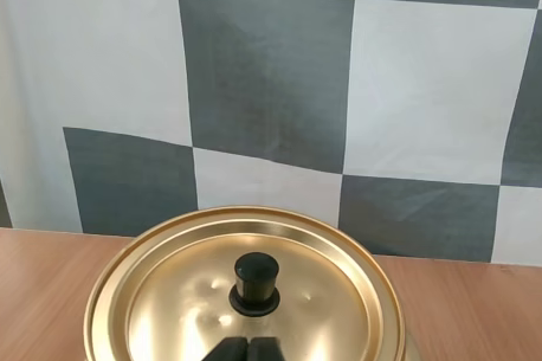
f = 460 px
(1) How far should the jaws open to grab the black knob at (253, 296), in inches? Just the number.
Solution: 0.8
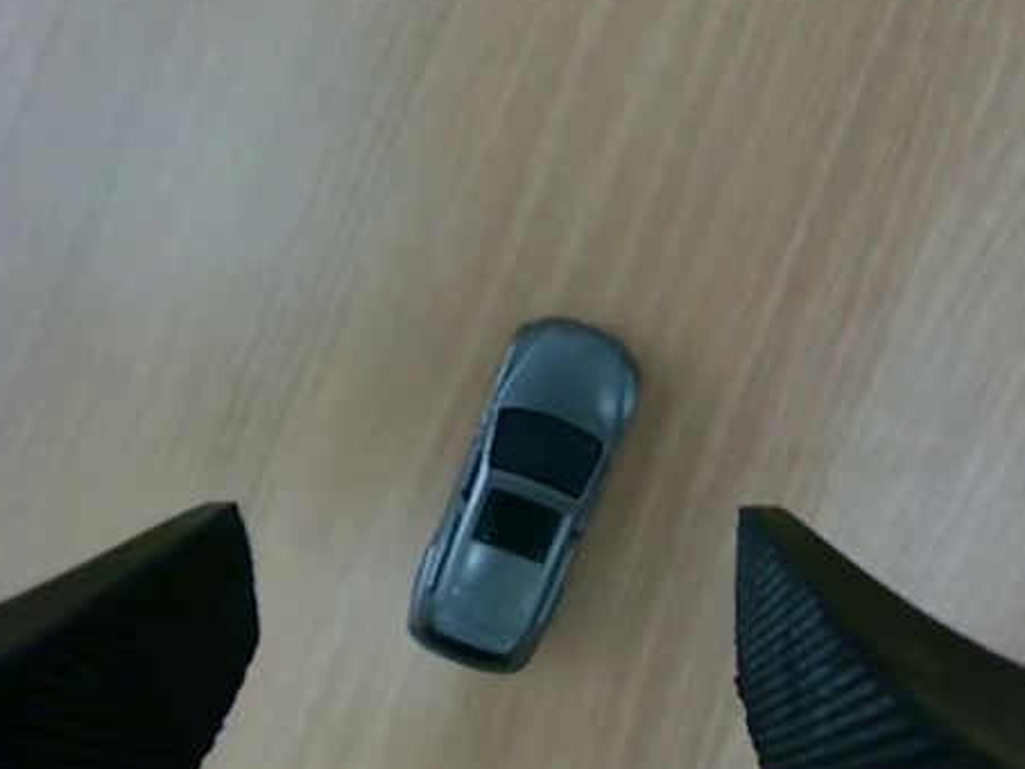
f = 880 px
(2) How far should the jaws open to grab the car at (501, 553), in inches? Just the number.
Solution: 1.0
